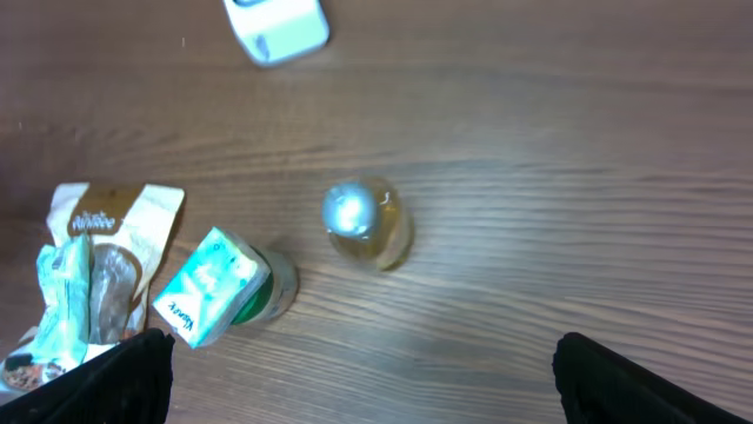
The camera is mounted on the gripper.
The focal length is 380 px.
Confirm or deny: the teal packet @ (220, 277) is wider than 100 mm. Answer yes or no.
No
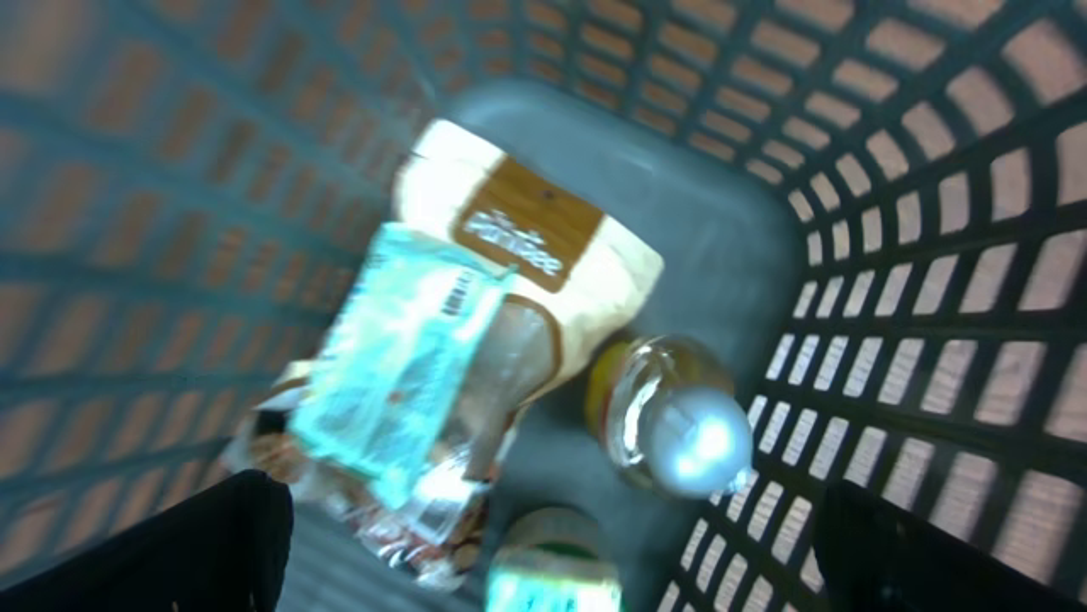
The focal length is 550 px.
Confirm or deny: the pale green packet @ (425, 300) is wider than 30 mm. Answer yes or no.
Yes
